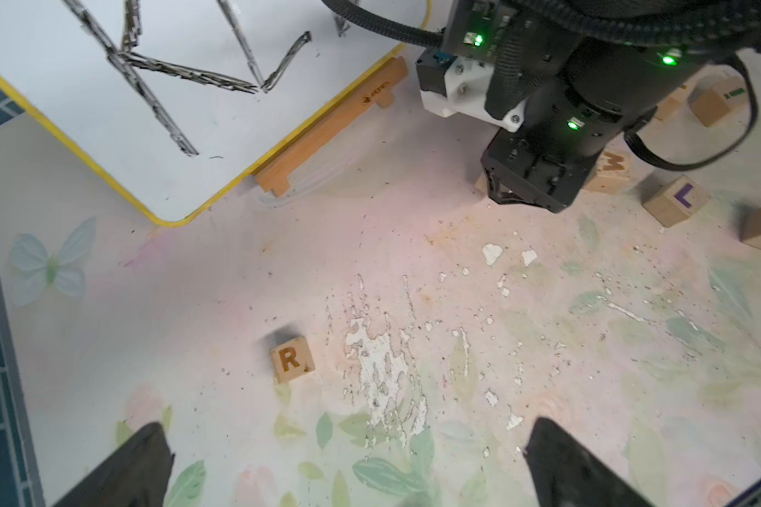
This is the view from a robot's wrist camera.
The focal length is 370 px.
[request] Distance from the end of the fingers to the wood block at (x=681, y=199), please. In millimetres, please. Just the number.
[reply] 395
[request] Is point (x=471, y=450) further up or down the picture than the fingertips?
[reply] down
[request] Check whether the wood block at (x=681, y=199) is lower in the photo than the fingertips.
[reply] no
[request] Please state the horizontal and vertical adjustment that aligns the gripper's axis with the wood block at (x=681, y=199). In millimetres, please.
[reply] right 307; down 50
